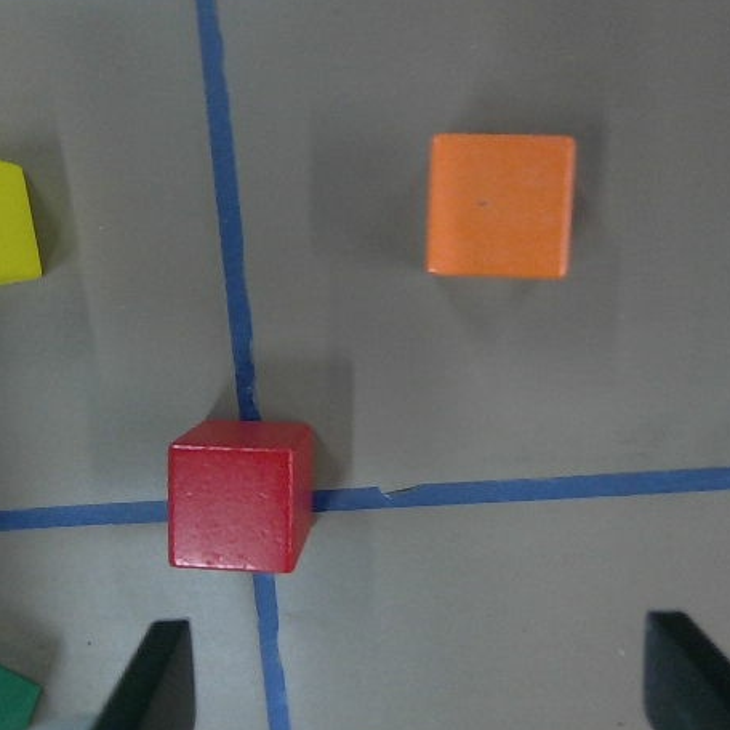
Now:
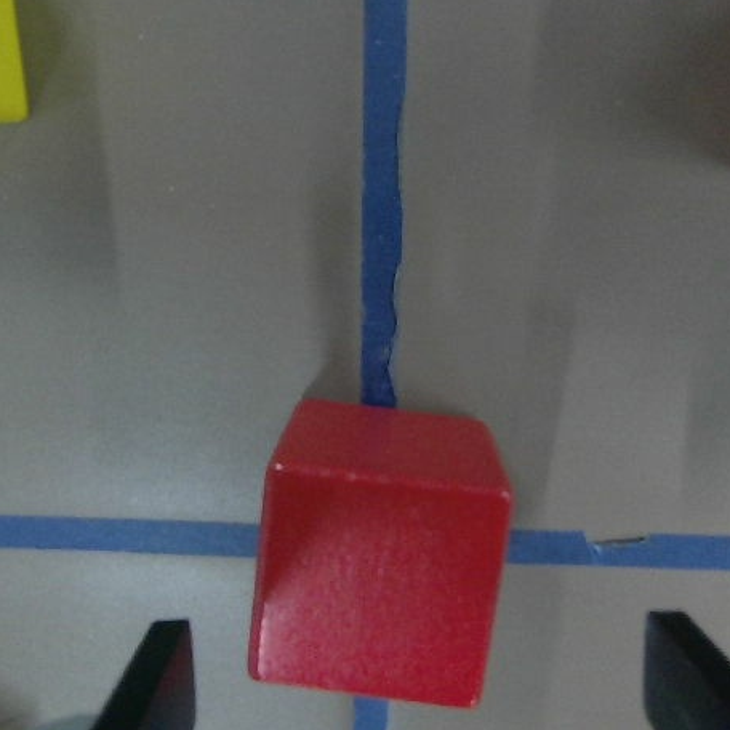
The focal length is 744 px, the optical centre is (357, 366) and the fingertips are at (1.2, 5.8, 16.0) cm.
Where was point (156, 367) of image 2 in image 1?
[121, 410]
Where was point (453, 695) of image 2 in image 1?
[282, 565]
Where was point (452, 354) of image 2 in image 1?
[287, 388]
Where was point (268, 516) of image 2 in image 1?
[171, 473]
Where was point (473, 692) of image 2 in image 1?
[294, 564]
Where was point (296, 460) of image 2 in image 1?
[185, 442]
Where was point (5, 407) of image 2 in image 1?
[36, 441]
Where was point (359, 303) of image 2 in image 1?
[232, 362]
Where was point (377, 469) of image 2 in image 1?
[225, 443]
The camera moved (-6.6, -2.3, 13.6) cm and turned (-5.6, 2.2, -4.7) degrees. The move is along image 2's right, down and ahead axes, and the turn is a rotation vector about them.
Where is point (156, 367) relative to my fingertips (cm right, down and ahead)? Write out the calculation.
Match in image 1: (121, 410)
Lens distortion: small
With the camera's turn undone = (121, 410) rotated by (5.6, -2.2, 4.7) degrees = (89, 316)
Disparity in x = 89 - 156 = -67 px
Pixels from centre = 89 - 357 = -268 px
Depth = (focal length * move right - pixels from centre * move ahead) / disparity = (744 * (-6.6) - (-268) * 13.6) / (-67) = (-4910.4 - (-3644.8)) / (-67) = -1265.6 / (-67) = 18.9 cm
Right of the camera = (x - centre x) * depth / focal length = (156 - 357) * 18.9 / 744 = -5.1 cm
Down from the camera = (y - centre y) * depth / focal length = (367 - 366) * 18.9 / 744 = 0.0 cm
From the fingertips = (right, down, depth) - fingertips = (-5.1, 0.0, 18.9) - (1.2, 5.8, 16.0) = (-6.3, -5.8, 2.9) cm
Between the fingers? no
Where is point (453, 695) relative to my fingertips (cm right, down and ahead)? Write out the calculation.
Match in image 1: (282, 565)
Lens distortion: small
With the camera's turn undone = (282, 565) rotated by (5.6, -2.2, 4.7) degrees = (242, 482)
Disparity in y = 482 - 695 = -213 px
Pixels from centre = 482 - 366 = 116 px
Depth = (focal length * move down - pixels from centre * move ahead) / disparity = (744 * (-2.3) - 116 * 13.6) / (-213) = (-1711.2 - 1577.6) / (-213) = -3288.8 / (-213) = 15.4 cm
Right of the camera = (x - centre x) * depth / focal length = (453 - 357) * 15.4 / 744 = 2.0 cm
Down from the camera = (y - centre y) * depth / focal length = (695 - 366) * 15.4 / 744 = 6.8 cm
From the fingertips = (right, down, depth) - fingertips = (2.0, 6.8, 15.4) - (1.2, 5.8, 16.0) = (0.8, 1.0, -0.6) cm
Between the fingers? maybe
